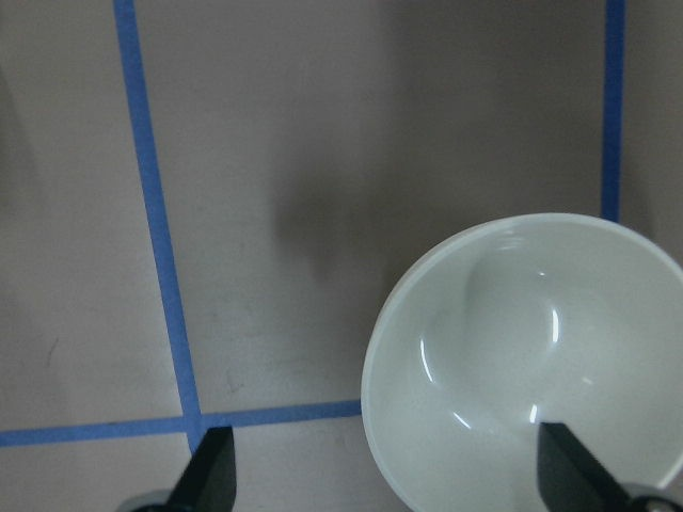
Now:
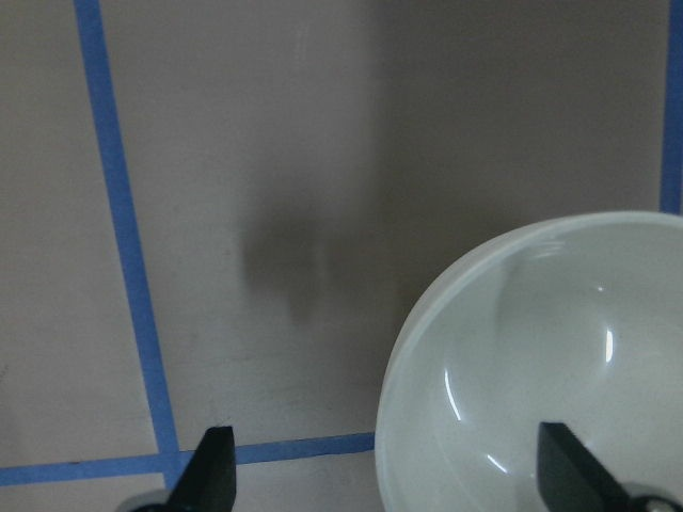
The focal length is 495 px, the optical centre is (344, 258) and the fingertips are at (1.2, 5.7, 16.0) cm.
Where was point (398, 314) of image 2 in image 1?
[382, 296]
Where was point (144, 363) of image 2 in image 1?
[172, 337]
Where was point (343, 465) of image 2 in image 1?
[338, 427]
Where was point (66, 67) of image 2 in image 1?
[111, 93]
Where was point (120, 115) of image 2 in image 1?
[155, 132]
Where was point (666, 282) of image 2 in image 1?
[604, 273]
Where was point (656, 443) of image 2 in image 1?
[599, 408]
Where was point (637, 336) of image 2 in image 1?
[581, 319]
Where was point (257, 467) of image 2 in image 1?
[266, 428]
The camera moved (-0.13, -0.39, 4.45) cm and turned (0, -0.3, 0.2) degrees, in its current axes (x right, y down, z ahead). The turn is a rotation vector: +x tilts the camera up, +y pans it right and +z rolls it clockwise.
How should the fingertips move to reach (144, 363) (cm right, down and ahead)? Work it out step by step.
Match in image 1: (172, 337)
Lens distortion: small
With the camera's turn undone = (172, 337) rotated by (0, 0.3, -0.2) degrees = (175, 337)
Shift in x = 175 - 144 = 31 px
Pixels from centre = 175 - 344 = -169 px
Depth = (focal length × move right - pixels from centre × move ahead) / shift = (495 × (-0.13) - (-169) × 4.45) / 31 = (-64.35 - (-752.05)) / 31 = 687.7 / 31 = 22.2 cm
Right of the camera = (x - centre x) × depth / focal length = (144 - 344) × 22.2 / 495 = -9.0 cm
Down from the camera = (y - centre y) × depth / focal length = (363 - 258) × 22.2 / 495 = 4.7 cm
Offset = (right, down, depth) - fingertips = (-9.0, 4.7, 22.2) - (1.2, 5.7, 16.0) = (-10.2, -1.0, 6.2) cm
Would the fingertips close on that exact spot? no
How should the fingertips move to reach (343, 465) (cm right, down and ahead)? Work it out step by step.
Match in image 1: (338, 427)
Lens distortion: small
With the camera's turn undone = (338, 427) rotated by (0, 0.3, -0.2) degrees = (341, 427)
Shift in y = 427 - 465 = -38 px
Pixels from centre = 427 - 258 = 169 px
Depth = (focal length × move down - pixels from centre × move ahead) / shift = (495 × (-0.39) - 169 × 4.45) / (-38) = (-193.05 - 752.05) / (-38) = -945.1 / (-38) = 24.9 cm
Right of the camera = (x - centre x) × depth / focal length = (343 - 344) × 24.9 / 495 = -0.1 cm
Down from the camera = (y - centre y) × depth / focal length = (465 - 258) × 24.9 / 495 = 10.4 cm
Offset = (right, down, depth) - fingertips = (-0.1, 10.4, 24.9) - (1.2, 5.7, 16.0) = (-1.3, 4.7, 8.9) cm
Would the fingertips close on that exact spot? no
